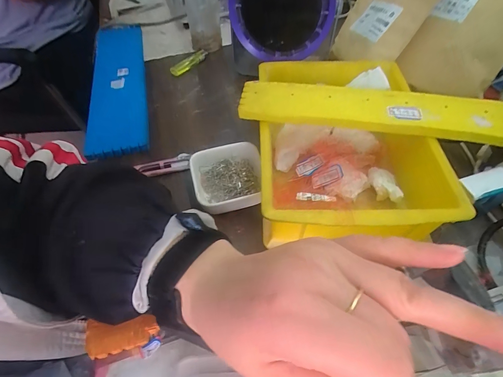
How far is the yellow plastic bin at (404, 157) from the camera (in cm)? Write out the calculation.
Edge pixels: (262, 208), (471, 203)
Actual size ≈ 24.8 cm
Size in the image = √((471 - 262)² + (208 - 203)²) = 209 px
Focal length ≈ 290 px
Depth = focal length × actual size / size in the image = 290 × 24.8 / 209 = 34.4 cm
